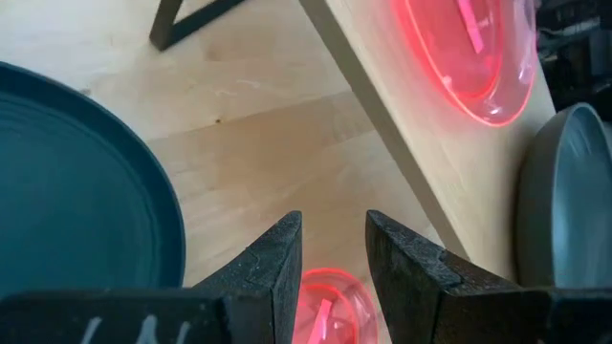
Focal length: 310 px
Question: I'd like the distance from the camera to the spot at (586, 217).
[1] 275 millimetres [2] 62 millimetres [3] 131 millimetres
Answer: 1

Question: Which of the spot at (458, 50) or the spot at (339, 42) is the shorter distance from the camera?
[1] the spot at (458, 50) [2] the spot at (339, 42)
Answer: 2

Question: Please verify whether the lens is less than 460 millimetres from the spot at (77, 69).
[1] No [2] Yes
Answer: 2

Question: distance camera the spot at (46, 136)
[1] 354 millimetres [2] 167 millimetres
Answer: 2

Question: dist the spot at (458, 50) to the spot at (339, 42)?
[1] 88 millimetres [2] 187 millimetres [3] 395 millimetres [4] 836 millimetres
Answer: 1

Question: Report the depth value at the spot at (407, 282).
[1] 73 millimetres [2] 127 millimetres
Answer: 1

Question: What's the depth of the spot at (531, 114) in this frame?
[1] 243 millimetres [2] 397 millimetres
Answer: 1

